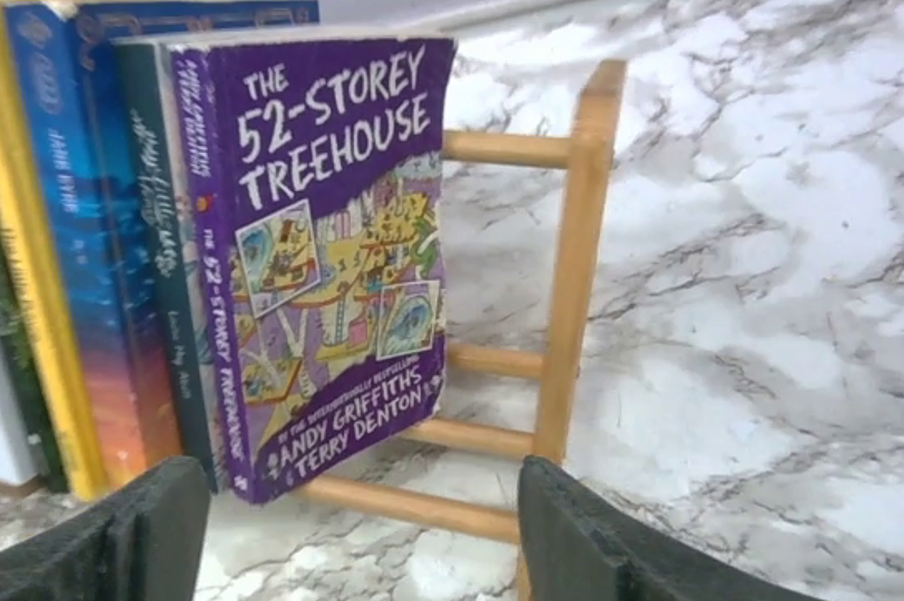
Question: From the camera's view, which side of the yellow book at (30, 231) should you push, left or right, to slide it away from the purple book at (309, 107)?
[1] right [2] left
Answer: [1] right

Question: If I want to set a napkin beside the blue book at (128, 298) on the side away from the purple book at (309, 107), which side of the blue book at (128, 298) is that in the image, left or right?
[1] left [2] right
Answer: [1] left

